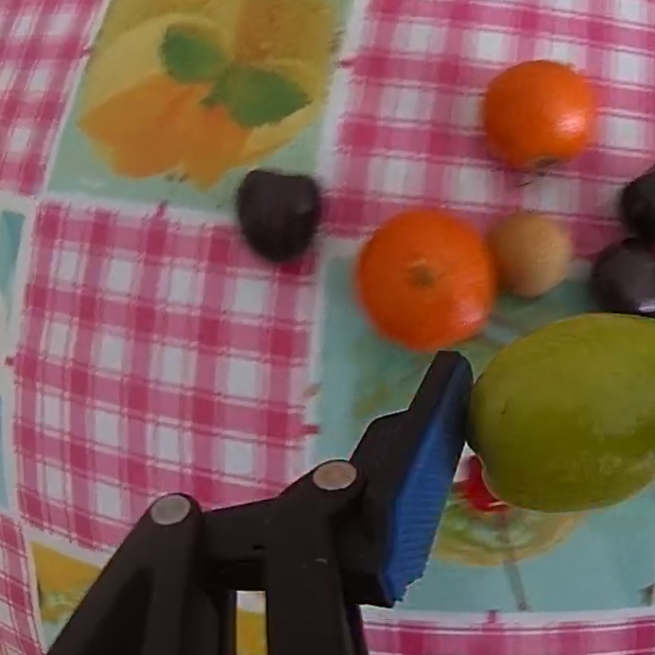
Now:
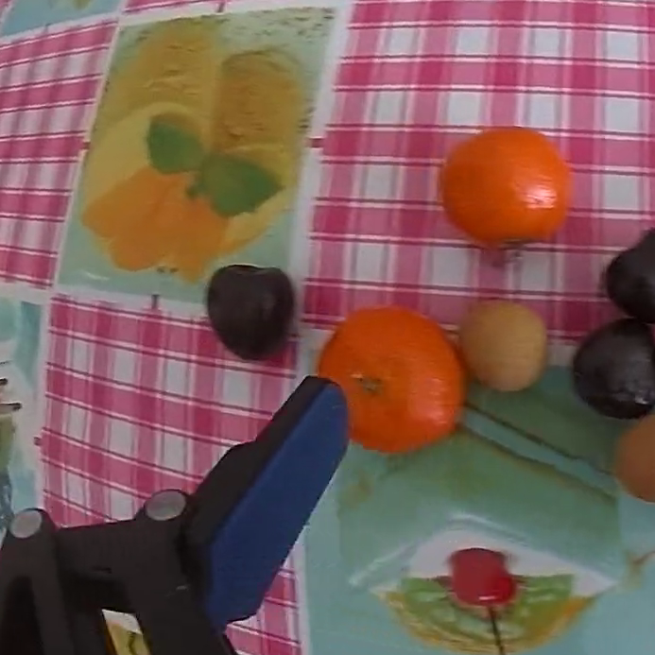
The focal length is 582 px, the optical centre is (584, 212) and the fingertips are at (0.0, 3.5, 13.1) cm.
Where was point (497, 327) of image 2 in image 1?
[526, 238]
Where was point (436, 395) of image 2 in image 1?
[476, 296]
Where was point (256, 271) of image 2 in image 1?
[285, 177]
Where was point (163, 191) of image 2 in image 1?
[177, 99]
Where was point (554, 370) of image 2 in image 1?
[564, 284]
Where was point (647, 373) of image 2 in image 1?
[652, 289]
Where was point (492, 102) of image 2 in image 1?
[515, 44]
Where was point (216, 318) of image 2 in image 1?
[247, 221]
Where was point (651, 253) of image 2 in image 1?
out of view
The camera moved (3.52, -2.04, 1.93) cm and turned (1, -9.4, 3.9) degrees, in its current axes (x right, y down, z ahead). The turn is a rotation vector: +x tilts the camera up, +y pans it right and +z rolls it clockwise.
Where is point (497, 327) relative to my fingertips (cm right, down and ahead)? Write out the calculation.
Match in image 1: (526, 238)
Lens distortion: small
Corrected for the turn = (526, 238) rotated by (-1, 9.4, -3.9) degrees = (624, 249)
Parallax in x = 624 - 497 = 127 px
Pixels from centre = 624 - 584 = 40 px
Depth = (focal length * move right - pixels from centre * move ahead) / parallax = (582 * 3.52 - 40 * 1.93) / 127 = (2048.64 - 77.2) / 127 = 1971.44 / 127 = 15.5 cm
Right of the camera = (x - centre x) * depth / focal length = (497 - 584) * 15.5 / 582 = -2.3 cm
Down from the camera = (y - centre y) * depth / focal length = (327 - 212) * 15.5 / 582 = 3.1 cm
From the fingertips = (right, down, depth) - fingertips = (-2.3, 3.1, 15.5) - (0.0, 3.5, 13.1) = (-2.3, -0.4, 2.4) cm
Would the fingertips close on that exact spot? no
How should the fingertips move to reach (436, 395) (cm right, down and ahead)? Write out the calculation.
Match in image 1: (476, 296)
Lens distortion: large, but it has little effect on this depth
Corrected for the turn = (476, 296) rotated by (-1, 9.4, -3.9) degrees = (579, 309)
Parallax in x = 579 - 436 = 143 px
Pixels from centre = 579 - 584 = -5 px
Depth = (focal length * move right - pixels from centre * move ahead) / parallax = (582 * 3.52 - (-5) * 1.93) / 143 = (2048.64 - (-9.65)) / 143 = 2058.29 / 143 = 14.4 cm
Right of the camera: about -3.9 cm
Down from the camera: about 4.8 cm
From the fingertips = (right, down, depth) - fingertips = (-3.9, 4.8, 14.4) - (0.0, 3.5, 13.1) = (-3.9, 1.3, 1.3) cm
Would the fingertips close on that exact spot? maybe
